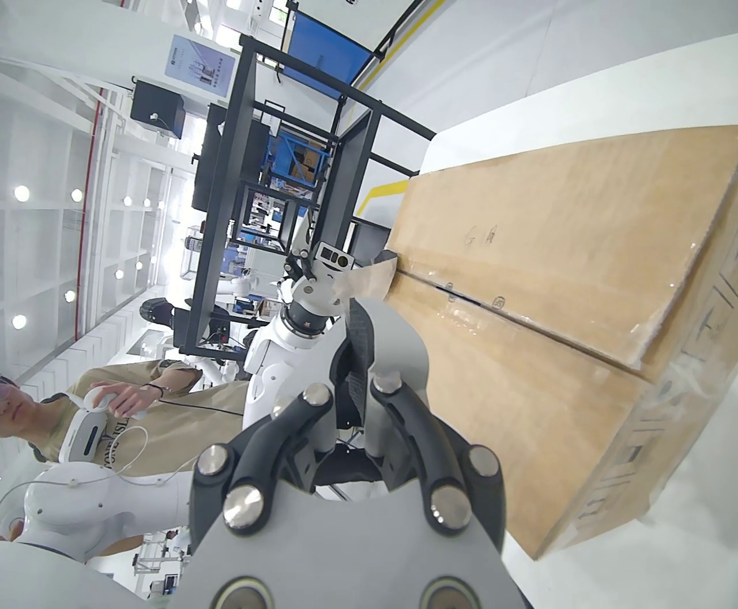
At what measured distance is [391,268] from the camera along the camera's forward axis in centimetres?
34.3

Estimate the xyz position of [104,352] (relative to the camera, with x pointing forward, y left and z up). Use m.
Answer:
(3.906, 3.711, -0.824)

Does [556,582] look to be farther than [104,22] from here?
No

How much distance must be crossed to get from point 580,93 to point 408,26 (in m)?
2.384

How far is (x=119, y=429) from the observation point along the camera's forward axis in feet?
2.305

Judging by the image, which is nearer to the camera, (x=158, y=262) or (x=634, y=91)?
(x=634, y=91)

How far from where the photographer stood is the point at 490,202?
0.225m

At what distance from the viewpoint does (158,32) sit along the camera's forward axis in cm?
229.8

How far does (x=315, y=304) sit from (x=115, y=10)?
3752 mm

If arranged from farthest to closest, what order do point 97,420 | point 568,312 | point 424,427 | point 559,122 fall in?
1. point 97,420
2. point 559,122
3. point 568,312
4. point 424,427

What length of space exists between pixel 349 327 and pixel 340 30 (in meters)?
2.860

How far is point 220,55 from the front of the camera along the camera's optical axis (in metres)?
2.525

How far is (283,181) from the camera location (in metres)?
2.684

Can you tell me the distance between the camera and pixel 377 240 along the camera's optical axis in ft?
5.061

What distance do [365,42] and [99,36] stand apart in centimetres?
235.6

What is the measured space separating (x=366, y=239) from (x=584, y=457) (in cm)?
158.8

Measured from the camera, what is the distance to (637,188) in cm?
13.1

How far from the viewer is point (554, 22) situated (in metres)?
0.942

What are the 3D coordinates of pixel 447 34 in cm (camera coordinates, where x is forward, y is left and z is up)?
(154.7, -51.9, 154.3)

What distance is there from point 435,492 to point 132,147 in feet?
17.648

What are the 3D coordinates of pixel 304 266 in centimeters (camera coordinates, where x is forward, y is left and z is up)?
(33.2, 6.6, 3.4)

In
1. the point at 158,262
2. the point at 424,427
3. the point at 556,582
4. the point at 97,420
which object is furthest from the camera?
the point at 158,262
